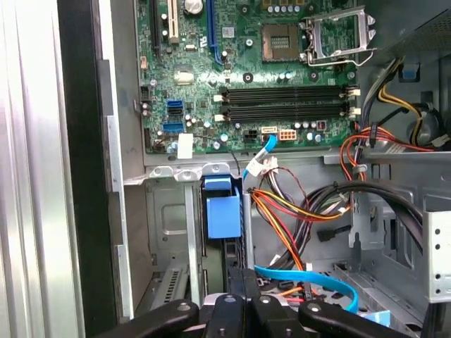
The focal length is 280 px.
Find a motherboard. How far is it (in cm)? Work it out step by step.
Location: (226, 77)
Opposite edges: (139, 76), (355, 76)
Size in the image = 355 - 139 = 216 px
Actual size ≈ 24.3 cm
Depth = focal length · actual size / size in the image = 280 · 24.3 / 216 = 31.5 cm
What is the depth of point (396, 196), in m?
0.239
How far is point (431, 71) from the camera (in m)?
0.331
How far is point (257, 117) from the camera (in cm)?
31.0
